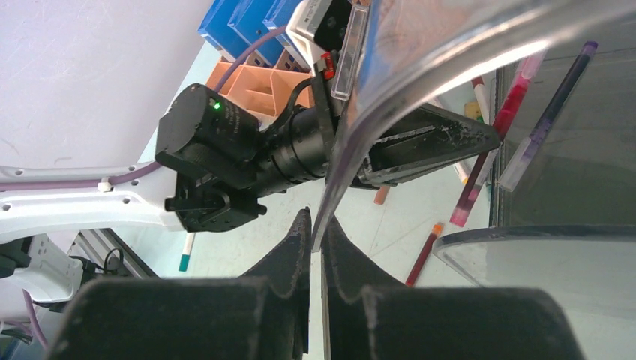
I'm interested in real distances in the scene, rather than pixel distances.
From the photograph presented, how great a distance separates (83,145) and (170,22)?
0.388 meters

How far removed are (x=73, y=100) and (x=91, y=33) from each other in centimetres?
16.0

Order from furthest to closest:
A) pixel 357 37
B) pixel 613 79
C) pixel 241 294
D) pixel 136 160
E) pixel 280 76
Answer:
pixel 136 160, pixel 280 76, pixel 613 79, pixel 357 37, pixel 241 294

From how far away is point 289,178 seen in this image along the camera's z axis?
27.5cm

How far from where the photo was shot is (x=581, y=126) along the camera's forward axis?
1.097 feet

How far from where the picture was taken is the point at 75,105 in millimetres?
752

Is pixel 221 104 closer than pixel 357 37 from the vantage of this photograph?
No

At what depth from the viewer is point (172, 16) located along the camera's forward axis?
2.807ft

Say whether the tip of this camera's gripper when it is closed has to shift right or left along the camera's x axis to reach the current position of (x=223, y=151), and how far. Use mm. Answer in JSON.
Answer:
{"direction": "left", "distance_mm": 71}

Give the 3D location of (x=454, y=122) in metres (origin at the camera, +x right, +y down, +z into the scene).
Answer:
(0.084, -0.036, 0.204)

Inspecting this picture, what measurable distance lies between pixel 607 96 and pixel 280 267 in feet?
1.304

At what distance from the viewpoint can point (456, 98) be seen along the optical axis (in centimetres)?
43.5

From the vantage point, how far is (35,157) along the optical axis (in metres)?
0.724

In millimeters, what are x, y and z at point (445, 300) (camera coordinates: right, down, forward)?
(13, 12, 32)

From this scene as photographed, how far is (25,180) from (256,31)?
0.351 metres

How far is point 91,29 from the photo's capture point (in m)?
0.732

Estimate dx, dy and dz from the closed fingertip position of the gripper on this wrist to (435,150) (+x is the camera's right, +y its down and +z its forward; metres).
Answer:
(0.075, -0.036, 0.057)

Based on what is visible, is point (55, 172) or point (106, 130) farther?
point (106, 130)

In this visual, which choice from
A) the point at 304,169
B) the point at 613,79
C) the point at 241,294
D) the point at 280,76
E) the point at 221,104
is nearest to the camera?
the point at 241,294

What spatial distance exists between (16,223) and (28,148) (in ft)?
1.895

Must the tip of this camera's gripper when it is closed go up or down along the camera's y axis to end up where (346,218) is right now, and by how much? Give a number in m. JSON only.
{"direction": "down", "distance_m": 0.037}

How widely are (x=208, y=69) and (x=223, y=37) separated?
0.922ft

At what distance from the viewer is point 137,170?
0.985 ft

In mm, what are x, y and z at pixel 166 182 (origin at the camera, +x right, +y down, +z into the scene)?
(-144, 2, 299)

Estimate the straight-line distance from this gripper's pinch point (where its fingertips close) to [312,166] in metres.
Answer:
0.114

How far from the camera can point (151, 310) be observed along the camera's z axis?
0.031 meters
